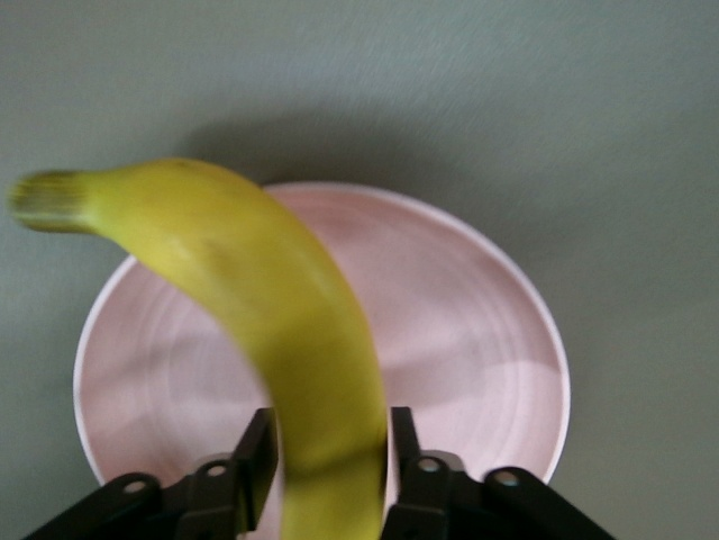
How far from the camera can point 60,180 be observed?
127 millimetres

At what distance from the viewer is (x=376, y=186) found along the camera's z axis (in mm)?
171

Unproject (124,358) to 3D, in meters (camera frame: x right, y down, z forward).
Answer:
(-0.098, 0.036, 0.178)

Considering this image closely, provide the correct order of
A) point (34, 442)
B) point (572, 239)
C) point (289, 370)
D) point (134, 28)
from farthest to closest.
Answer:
1. point (34, 442)
2. point (572, 239)
3. point (134, 28)
4. point (289, 370)

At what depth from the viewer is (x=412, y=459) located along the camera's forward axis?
4.73 inches

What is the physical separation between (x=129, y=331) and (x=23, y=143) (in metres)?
0.08

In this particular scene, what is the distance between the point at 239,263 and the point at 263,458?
6.5 centimetres

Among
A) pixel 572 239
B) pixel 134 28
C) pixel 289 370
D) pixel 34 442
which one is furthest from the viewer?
pixel 34 442

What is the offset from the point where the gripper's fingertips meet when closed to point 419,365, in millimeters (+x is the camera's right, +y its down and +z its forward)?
(35, -20, 23)

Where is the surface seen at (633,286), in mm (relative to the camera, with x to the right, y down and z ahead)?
(117, 6, 186)

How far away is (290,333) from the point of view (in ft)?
0.39

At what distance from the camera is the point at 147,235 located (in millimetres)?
115

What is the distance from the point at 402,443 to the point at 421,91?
0.12 meters

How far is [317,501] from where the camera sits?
0.415 feet

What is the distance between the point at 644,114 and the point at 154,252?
178mm

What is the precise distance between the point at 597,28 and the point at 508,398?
0.15m

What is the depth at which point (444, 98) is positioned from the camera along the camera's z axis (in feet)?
0.53

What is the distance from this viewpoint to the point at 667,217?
6.95 inches

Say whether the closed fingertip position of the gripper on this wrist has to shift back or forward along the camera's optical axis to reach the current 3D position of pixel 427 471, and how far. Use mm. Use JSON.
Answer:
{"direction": "back", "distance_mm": 50}

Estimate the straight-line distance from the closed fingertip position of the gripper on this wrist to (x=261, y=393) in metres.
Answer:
0.04

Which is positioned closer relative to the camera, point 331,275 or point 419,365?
point 331,275

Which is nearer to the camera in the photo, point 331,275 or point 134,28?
point 331,275

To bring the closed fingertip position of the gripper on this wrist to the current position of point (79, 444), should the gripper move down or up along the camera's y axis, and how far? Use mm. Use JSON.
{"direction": "down", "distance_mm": 24}

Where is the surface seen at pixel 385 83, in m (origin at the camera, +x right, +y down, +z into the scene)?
(0.009, -0.069, 0.159)

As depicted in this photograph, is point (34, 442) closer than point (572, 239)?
No

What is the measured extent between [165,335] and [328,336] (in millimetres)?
93

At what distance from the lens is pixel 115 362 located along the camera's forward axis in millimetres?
177
